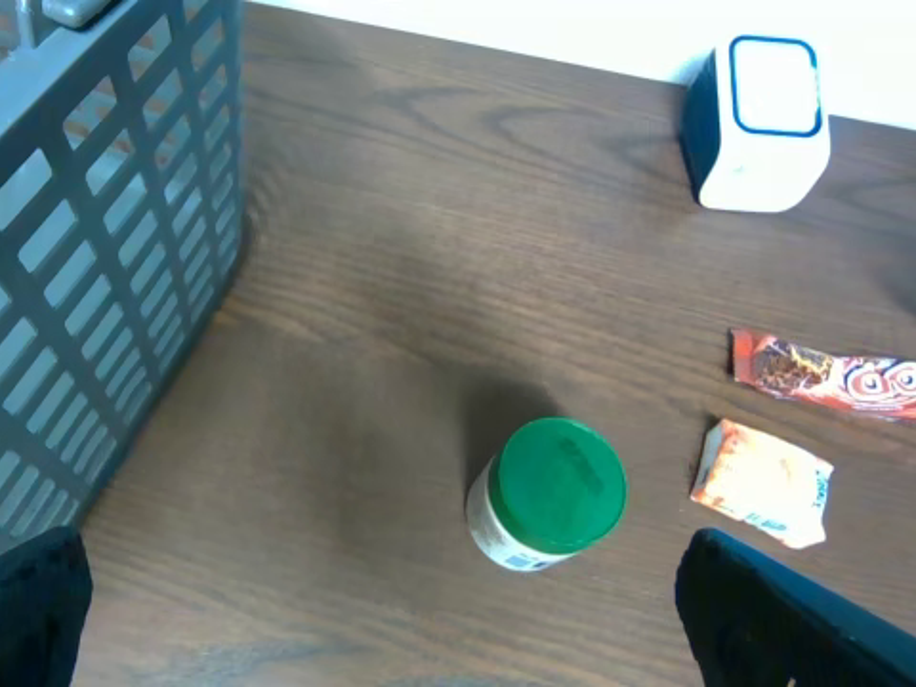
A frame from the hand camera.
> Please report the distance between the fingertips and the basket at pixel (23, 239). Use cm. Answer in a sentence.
The separation between the fingertips and the basket at pixel (23, 239) measures 15.9 cm.
